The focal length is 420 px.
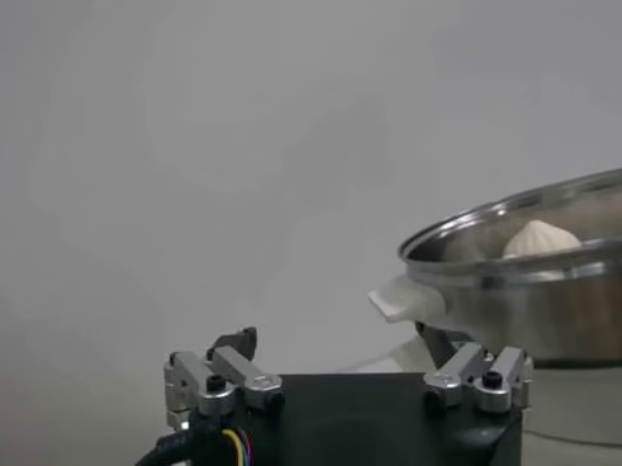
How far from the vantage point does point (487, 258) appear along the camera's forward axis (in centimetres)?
47.7

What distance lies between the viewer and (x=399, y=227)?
0.68 metres

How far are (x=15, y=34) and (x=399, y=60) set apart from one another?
0.59 m

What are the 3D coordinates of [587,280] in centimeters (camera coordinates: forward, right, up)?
(22.9, 15.5, -2.7)

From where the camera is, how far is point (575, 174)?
0.67m

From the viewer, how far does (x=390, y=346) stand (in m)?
0.70

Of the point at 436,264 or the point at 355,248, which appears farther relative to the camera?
the point at 355,248

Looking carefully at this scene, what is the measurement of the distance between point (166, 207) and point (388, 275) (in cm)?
37.5

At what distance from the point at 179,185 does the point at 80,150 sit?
0.16 metres

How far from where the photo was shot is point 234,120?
655 millimetres

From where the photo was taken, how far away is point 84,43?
25.11 inches

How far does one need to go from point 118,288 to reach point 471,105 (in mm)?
640

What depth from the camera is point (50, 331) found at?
26.84 inches

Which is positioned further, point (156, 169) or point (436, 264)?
point (156, 169)

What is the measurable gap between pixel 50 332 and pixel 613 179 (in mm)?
822

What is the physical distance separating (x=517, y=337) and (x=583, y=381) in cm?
4.3

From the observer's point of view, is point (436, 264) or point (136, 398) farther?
point (136, 398)

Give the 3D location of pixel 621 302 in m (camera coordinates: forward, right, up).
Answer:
(0.224, 0.171, -0.038)

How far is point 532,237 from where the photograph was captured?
1.342 ft

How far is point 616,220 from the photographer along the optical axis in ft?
1.44

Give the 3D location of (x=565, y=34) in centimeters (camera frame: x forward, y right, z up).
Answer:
(64.9, 40.4, 31.4)
